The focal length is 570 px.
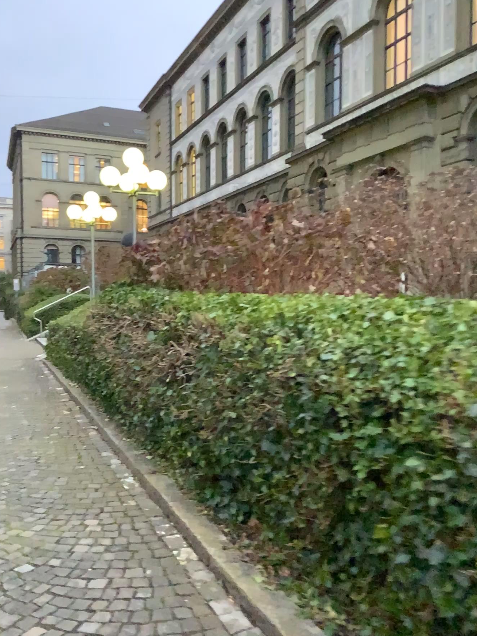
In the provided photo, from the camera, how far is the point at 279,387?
2.95 meters

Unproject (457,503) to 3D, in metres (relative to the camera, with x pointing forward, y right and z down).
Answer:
(1.85, 0.71, 0.60)

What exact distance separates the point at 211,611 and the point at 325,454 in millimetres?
896

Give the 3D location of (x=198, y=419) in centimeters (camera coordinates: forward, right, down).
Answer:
(373, -26, 67)

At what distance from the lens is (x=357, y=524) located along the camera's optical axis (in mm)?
2455

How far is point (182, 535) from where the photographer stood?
11.2 feet

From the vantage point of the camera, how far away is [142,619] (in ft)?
8.40

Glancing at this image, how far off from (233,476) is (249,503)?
0.20m

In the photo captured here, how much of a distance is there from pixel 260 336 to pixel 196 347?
0.85 m

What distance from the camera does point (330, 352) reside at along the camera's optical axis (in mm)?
2686

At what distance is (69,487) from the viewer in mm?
4324

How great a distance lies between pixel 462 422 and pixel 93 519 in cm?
264

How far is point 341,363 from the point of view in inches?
101

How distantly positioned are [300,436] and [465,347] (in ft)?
2.96

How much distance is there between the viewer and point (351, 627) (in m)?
2.32

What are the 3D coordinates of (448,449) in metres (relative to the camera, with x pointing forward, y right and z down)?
(1.93, 0.71, 0.45)

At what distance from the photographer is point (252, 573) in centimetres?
282

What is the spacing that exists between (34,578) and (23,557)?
0.29 meters
